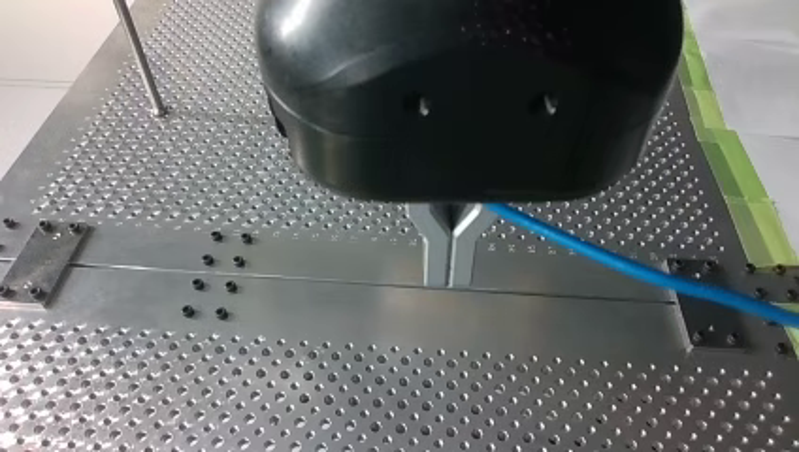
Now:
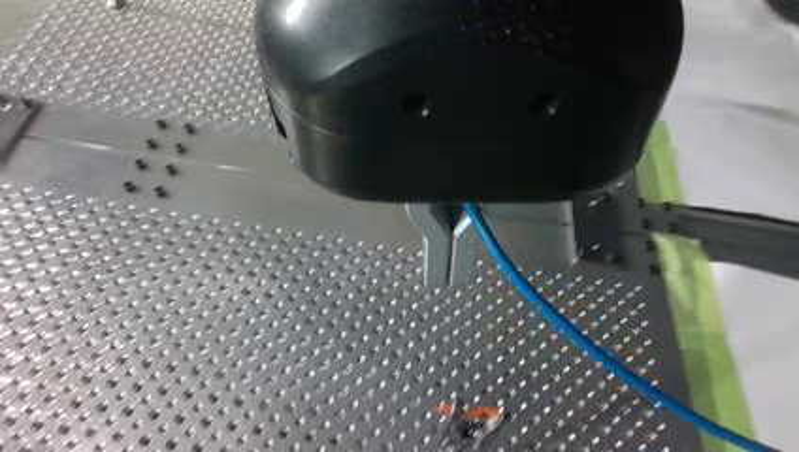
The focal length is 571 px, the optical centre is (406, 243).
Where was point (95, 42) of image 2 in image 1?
[141, 154]
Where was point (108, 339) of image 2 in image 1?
out of view
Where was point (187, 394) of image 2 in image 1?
out of view
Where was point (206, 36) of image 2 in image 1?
[253, 136]
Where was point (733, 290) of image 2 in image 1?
out of view
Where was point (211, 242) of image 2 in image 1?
[281, 366]
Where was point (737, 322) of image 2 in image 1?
out of view
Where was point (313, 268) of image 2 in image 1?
[395, 386]
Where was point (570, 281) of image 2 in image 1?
[688, 374]
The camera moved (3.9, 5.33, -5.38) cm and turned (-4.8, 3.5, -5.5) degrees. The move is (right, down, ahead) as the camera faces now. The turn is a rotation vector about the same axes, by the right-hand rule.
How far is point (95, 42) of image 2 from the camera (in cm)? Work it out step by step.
Same point in image 1: (141, 154)
Lens distortion: small
Corrected for the turn = (141, 154) rotated by (4.8, -3.5, 5.5) degrees = (104, 73)
Disparity in y = 73 - 42 = 31 px
Pixels from centre = 73 - 243 = -170 px
Depth = (focal length × move down - pixels from centre × move ahead) / disparity = (571 × 5.33 - (-170) × (-5.38)) / 31 = (3043.43 - 914.6) / 31 = 2128.83 / 31 = 68.7 cm
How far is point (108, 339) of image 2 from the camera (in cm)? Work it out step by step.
Same point in image 1: out of view, so can't triangulate
Estimated depth ≈ 47.3 cm
